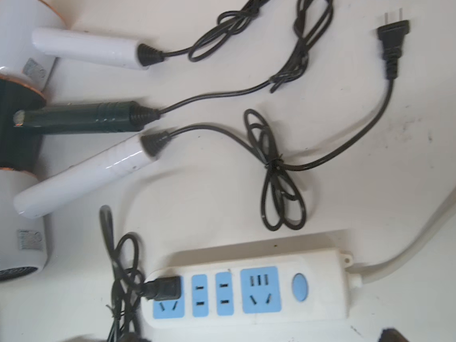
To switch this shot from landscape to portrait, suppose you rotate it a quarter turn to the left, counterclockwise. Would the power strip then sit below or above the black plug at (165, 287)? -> Above
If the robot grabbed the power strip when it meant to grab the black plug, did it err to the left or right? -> Right
